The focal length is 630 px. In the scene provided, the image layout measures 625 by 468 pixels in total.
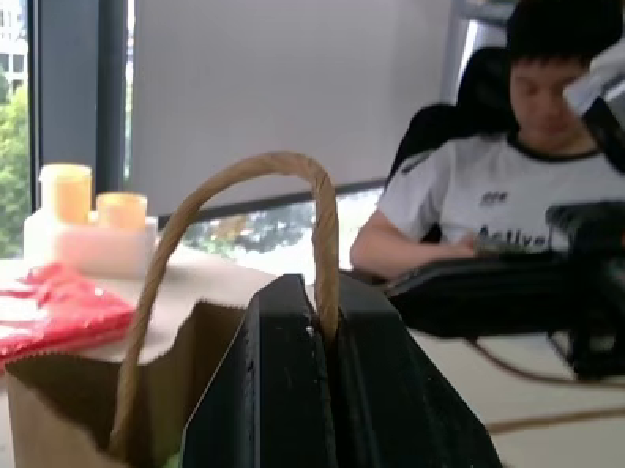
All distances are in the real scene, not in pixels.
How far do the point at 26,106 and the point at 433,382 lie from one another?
3.730 ft

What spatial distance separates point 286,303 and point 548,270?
0.173 metres

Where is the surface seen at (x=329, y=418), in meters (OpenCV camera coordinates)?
(0.002, 0.019, 0.063)

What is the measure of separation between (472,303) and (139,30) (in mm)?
952

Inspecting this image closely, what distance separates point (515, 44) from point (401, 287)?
960mm

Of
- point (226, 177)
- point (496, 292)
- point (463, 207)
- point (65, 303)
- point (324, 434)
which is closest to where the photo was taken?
point (324, 434)

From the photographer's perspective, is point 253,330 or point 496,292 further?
point 496,292

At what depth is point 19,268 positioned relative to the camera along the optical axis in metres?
0.638

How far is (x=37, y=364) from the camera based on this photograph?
0.189 m

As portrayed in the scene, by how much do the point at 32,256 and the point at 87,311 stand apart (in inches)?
6.82

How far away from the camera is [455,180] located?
1120 millimetres

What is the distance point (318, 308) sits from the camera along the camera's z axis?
8.1 cm

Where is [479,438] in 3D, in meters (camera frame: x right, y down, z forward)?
(0.017, 0.021, 0.066)

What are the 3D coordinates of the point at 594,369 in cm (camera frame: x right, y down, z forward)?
(10.1, 4.9, 23.6)

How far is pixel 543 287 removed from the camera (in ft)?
0.749

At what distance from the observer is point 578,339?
23.5 cm

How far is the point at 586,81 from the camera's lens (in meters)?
0.264

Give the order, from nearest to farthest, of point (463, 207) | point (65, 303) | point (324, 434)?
point (324, 434) → point (65, 303) → point (463, 207)

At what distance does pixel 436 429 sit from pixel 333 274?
2.4 cm

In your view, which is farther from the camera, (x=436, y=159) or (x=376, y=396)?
(x=436, y=159)

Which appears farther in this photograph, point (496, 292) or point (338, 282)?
point (496, 292)

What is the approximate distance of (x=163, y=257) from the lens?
0.151 metres

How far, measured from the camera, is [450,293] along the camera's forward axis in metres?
0.225
